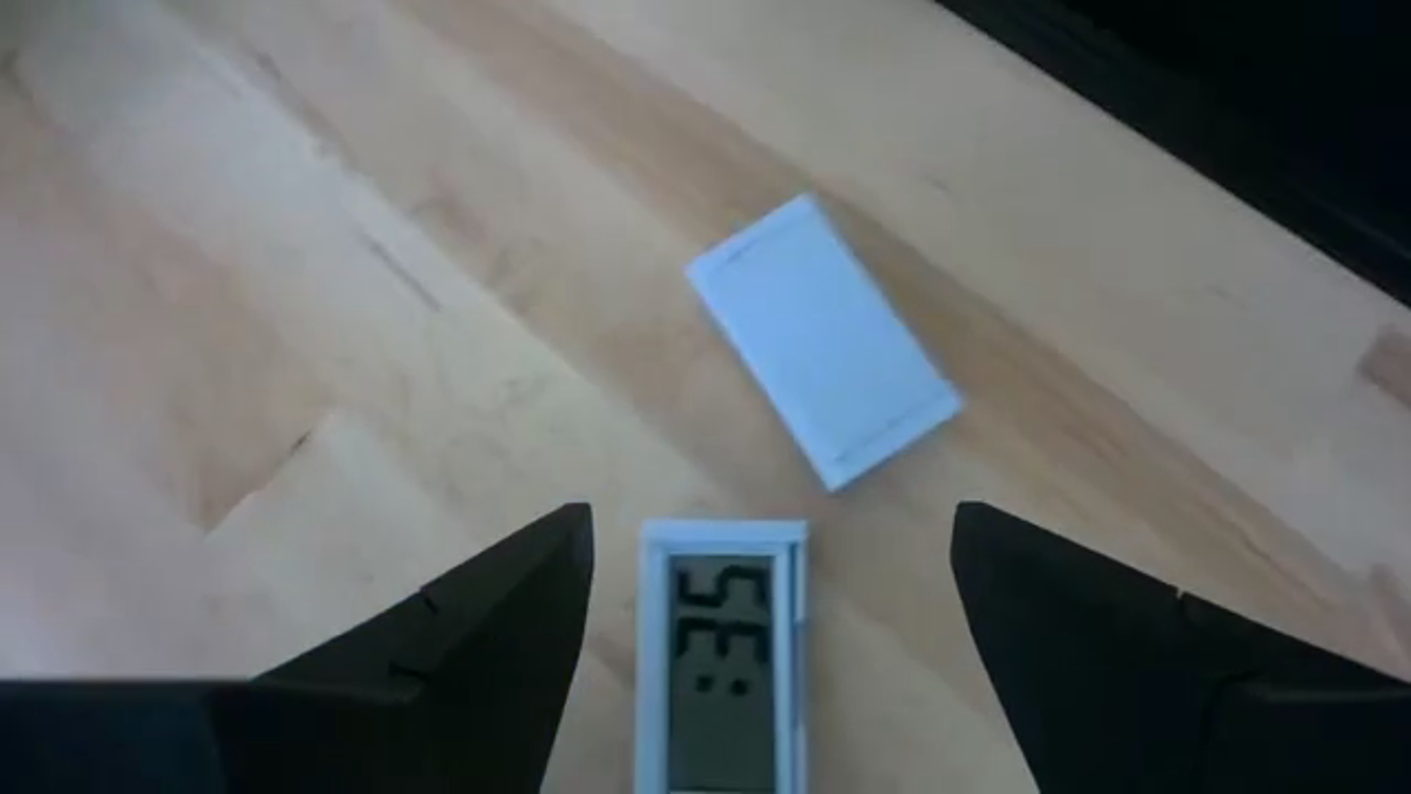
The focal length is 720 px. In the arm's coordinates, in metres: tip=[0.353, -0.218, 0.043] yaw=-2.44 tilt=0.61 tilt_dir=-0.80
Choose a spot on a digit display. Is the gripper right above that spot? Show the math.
Digit display: at (722, 664)
Where the gripper would land: (770, 544)
Gap right in the picture ≈ -0.010 m
Gap up in the picture ≈ -0.024 m
Picture right, in the arm's axes = (cos(yaw), sin(yaw)) = (cos(-2.44), sin(-2.44)) = (-0.764, -0.645)
Picture up, in the arm's axes = (-sin(yaw), cos(yaw)) = (0.645, -0.764)
Move = gap right * picture right + gap up * picture up = -0.010 * (-0.764, -0.645) + (-0.024) * (0.645, -0.764) = (-0.008, 0.025) m
New position = tip + move = (0.353, -0.218) + (-0.008, 0.025) = (0.345, -0.193) m
Distance to move = sqrt((-0.008)^2 + 0.025^2) = 0.026 m
Lined up (within 0.02 m)? 0.026 >= 0.02, so no
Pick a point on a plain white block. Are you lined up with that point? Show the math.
Plain white block: at (821, 338)
Where the gripper would land: (770, 544)
Gap right in the picture ≈ 0.012 m
Gap up in the picture ≈ 0.044 m
Picture right, in the arm's axes = (cos(yaw), sin(yaw)) = (cos(-2.44), sin(-2.44)) = (-0.764, -0.645)
Picture up, in the arm's axes = (-sin(yaw), cos(yaw)) = (0.645, -0.764)
Move = gap right * picture right + gap up * picture up = 0.012 * (-0.764, -0.645) + 0.044 * (0.645, -0.764) = (0.019, -0.041) m
New position = tip + move = (0.353, -0.218) + (0.019, -0.041) = (0.372, -0.259) m
Distance to move = sqrt(0.019^2 + (-0.041)^2) = 0.045 m
Lined up (within 0.02 m)? 0.045 >= 0.02, so no
